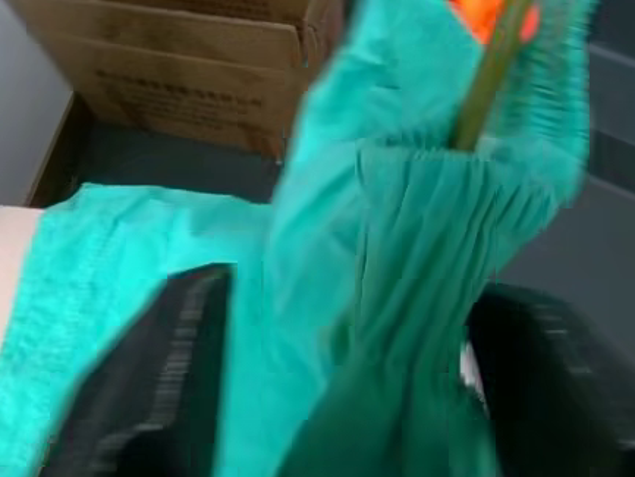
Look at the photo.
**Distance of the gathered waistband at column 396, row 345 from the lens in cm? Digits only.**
8.2

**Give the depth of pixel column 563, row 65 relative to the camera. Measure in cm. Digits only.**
9.6

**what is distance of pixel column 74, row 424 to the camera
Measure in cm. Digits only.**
6.2

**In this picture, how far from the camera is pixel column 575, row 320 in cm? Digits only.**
7.9

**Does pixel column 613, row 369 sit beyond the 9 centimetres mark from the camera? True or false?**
false

